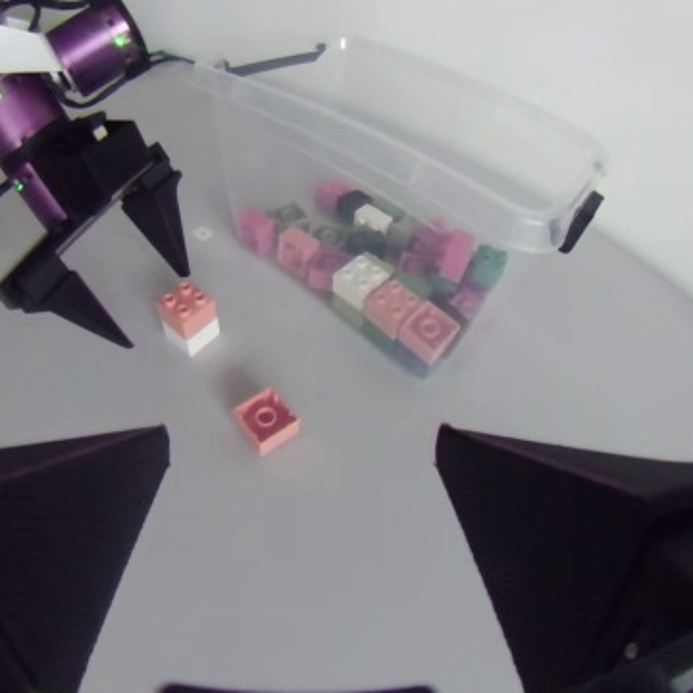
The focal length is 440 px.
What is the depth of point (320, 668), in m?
0.19
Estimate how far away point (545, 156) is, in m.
0.29
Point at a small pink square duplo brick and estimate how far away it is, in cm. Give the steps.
Pixel: (268, 422)
Endpoints: (252, 398), (282, 443)
Apparent span = sqrt((282 - 252)**2 + (443 - 398)**2) = 54 px
True span ~ 3.6 cm
Depth = focal length * true span / apparent span = 440 * 3.6 / 54 = 29.3 cm
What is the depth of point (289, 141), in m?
0.26
